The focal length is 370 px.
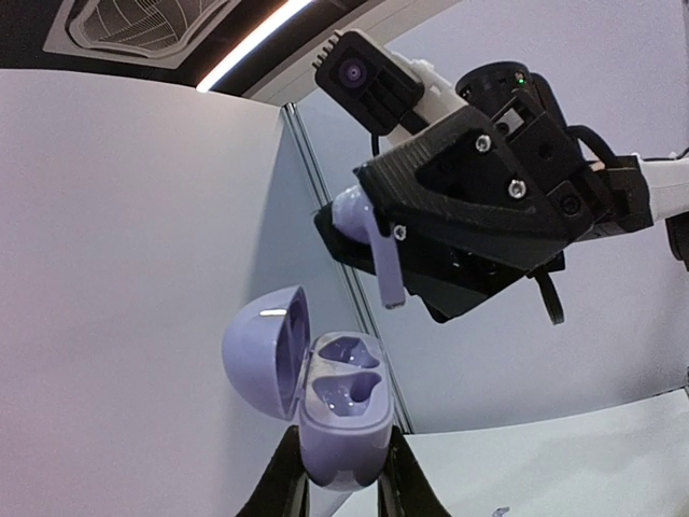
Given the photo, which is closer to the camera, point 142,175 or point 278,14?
point 142,175

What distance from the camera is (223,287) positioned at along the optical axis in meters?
0.628

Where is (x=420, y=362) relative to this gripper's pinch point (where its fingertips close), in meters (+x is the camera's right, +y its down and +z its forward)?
(0.199, 0.224, 0.791)

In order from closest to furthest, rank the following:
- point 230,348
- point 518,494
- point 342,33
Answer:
point 230,348 < point 342,33 < point 518,494

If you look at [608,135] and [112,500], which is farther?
[608,135]

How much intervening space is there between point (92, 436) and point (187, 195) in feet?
1.417

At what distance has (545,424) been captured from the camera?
643 mm

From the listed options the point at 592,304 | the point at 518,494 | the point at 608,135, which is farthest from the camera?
the point at 592,304

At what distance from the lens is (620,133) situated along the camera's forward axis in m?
0.546

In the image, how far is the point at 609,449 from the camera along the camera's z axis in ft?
1.520

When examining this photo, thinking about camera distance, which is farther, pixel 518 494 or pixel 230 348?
pixel 518 494

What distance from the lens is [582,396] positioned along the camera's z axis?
0.659 m

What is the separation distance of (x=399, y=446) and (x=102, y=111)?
0.660 meters

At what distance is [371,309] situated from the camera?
938mm

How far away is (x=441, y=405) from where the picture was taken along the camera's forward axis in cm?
86.5

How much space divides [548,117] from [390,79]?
77 millimetres

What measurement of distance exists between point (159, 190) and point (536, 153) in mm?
591

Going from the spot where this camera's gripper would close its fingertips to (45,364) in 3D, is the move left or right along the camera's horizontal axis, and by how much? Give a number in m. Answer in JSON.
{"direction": "left", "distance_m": 0.380}

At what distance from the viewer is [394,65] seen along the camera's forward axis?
159 millimetres

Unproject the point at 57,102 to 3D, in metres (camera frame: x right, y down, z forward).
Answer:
(-0.455, -0.240, 0.430)

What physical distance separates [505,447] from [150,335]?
0.700 m

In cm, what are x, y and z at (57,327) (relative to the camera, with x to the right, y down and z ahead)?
(-37.6, 9.9, 37.7)

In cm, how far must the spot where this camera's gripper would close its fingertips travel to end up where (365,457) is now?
2.7

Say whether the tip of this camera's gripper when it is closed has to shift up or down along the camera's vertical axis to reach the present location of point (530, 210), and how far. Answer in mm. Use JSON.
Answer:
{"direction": "up", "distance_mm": 67}

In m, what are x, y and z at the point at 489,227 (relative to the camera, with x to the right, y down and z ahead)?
(0.043, -0.007, 0.101)

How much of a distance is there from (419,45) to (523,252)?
79.4 cm

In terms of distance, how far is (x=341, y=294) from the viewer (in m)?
0.909
